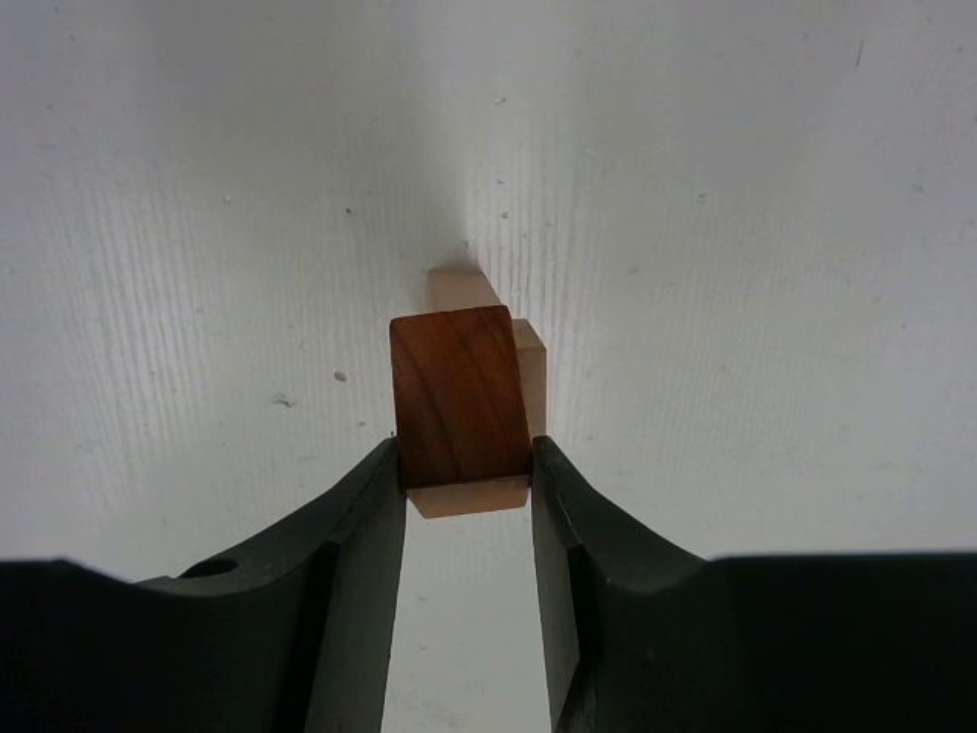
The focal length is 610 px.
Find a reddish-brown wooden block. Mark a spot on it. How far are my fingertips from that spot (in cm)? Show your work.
Where the fingertips would meet: pixel (470, 449), depth ~ 14.9 cm
Reddish-brown wooden block: pixel (463, 431), depth ~ 14.2 cm
Ahead = object depth - fingertip depth = 14.2 - 14.9 = -0.7 cm
Right of the fingertips ~ -0.1 cm
Down from the fingertips ~ -0.5 cm
Total distance = sqrt(ahead**2 + right**2 + down**2) = sqrt((-0.7)**2 + (-0.1)**2 + (-0.5)**2) = 0.9 cm
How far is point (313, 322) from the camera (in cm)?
25.4
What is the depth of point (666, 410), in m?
0.291
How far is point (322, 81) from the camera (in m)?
0.222
